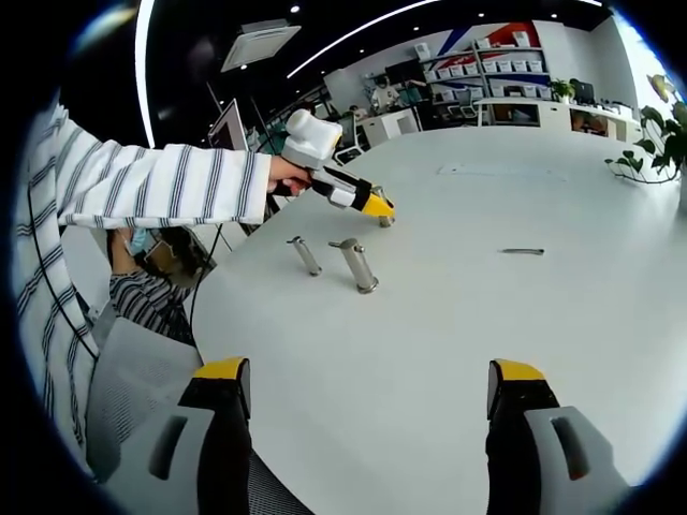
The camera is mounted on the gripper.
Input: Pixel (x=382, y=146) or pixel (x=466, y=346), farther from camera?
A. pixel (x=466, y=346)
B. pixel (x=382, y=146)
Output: B
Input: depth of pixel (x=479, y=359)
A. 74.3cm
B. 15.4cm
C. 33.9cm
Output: B
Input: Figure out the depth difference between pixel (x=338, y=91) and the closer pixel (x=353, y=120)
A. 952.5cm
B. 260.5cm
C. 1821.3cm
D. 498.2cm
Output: B
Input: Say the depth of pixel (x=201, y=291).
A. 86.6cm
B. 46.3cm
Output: B
